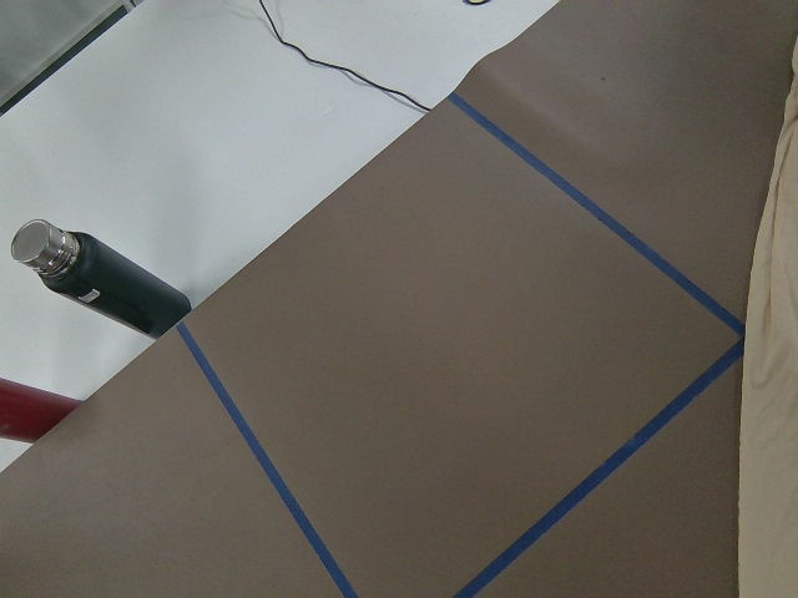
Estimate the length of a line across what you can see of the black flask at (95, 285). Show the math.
Physical span ~ 6.7 cm
Endpoints: (86, 305), (113, 250)
Span in pixels = sqrt((113 - 86)**2 + (305 - 250)**2) = 61 px
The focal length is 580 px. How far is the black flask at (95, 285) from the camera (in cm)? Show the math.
Depth = focal length * physical span / span in pixels = 580 * 6.7 / 61 = 63.7 cm
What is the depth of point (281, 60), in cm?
90.6
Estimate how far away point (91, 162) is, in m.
0.933
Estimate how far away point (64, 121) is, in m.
0.987
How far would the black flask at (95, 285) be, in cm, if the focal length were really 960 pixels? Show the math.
Depth = focal length * physical span / span in pixels = 960 * 6.7 / 61 = 105.4 cm
